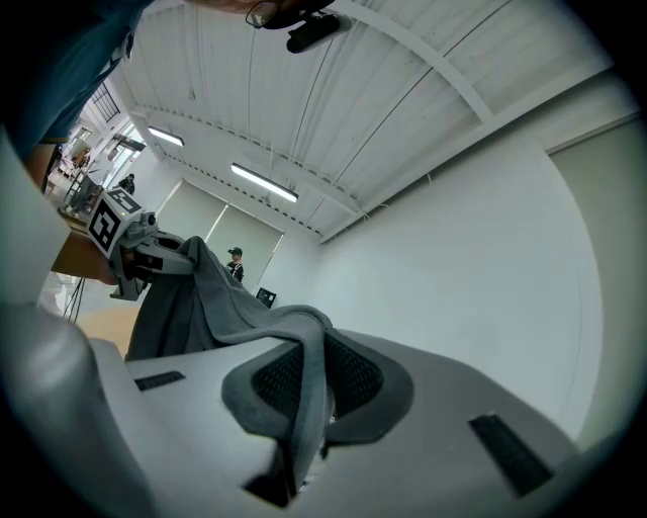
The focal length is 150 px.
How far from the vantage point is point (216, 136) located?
1.529 metres

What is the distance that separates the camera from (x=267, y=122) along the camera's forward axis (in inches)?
51.66

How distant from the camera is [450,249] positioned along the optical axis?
2.377 feet

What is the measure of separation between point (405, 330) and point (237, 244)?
3564 mm

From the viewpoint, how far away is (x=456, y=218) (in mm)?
743

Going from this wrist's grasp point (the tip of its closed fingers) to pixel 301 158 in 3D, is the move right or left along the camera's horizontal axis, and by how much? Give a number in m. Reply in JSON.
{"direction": "left", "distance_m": 0.268}

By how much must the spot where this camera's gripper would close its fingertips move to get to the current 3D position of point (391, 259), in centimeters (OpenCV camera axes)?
(57.5, -3.9, 111.1)

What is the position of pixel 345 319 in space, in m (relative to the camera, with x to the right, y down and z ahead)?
(0.211, 0.612, 1.452)

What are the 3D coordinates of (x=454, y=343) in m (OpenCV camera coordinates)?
(0.569, 0.374, 0.493)

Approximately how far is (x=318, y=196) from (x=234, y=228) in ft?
7.454

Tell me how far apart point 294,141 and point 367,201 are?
1131mm

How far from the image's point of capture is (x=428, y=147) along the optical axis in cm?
94.4

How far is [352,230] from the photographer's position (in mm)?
2403

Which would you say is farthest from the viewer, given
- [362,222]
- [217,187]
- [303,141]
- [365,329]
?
[217,187]

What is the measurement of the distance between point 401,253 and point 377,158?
0.965 m

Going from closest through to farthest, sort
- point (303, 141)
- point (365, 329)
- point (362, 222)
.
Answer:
point (365, 329) < point (303, 141) < point (362, 222)

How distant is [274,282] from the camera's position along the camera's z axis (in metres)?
3.256

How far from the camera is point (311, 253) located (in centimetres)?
354.3

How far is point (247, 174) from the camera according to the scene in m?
1.797

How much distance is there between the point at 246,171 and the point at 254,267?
6.921ft

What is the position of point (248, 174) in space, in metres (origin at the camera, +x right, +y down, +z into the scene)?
(-1.024, -1.127, 1.788)

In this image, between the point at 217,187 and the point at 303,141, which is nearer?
the point at 303,141

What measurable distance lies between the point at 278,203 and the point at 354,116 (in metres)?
2.377

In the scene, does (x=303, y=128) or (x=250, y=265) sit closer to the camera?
(x=303, y=128)

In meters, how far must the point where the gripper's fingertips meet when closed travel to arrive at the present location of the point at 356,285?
1.521

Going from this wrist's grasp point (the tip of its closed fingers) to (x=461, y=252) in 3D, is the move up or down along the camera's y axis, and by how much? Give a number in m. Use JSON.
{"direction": "up", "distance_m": 0.082}
